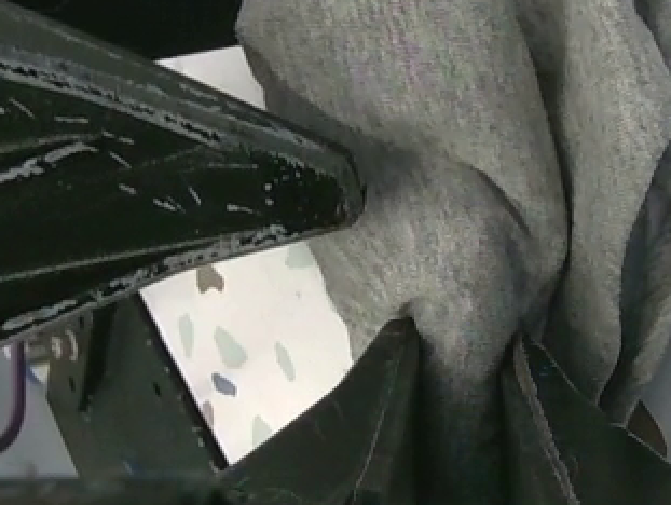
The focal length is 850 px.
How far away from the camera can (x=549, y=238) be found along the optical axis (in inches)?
4.93

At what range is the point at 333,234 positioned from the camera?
0.140 meters

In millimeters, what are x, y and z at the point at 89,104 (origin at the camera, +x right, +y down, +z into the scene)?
(-30, -18, 110)

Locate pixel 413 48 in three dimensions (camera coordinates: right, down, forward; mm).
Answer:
(11, -29, 121)

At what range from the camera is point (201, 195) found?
0.120m

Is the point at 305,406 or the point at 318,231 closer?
the point at 318,231

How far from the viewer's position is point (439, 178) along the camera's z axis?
0.127 m

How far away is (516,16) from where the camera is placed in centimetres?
13.3

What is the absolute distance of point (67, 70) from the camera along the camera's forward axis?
108 millimetres

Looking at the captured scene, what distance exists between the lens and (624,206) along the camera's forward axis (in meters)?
0.113

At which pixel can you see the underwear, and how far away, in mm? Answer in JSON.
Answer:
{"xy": [518, 115], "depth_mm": 122}

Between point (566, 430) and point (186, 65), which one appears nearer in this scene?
point (566, 430)

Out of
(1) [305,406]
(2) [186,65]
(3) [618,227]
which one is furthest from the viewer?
(2) [186,65]

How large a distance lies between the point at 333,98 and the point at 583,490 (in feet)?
0.241

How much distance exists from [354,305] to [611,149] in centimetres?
5.1

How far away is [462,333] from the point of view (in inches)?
4.85

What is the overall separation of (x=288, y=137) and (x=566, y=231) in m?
0.044

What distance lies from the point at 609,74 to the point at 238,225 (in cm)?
5.6
